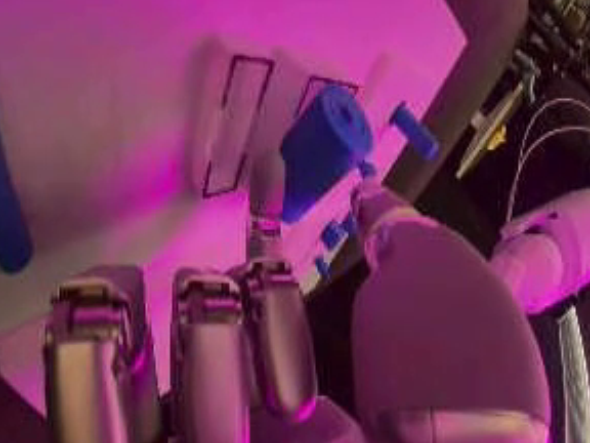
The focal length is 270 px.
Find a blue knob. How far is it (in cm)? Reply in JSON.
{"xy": [416, 134], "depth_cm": 20.6}
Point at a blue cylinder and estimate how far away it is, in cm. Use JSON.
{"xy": [334, 130], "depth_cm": 10.5}
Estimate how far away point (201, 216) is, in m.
0.146
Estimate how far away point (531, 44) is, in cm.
44.8
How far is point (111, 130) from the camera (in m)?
0.079
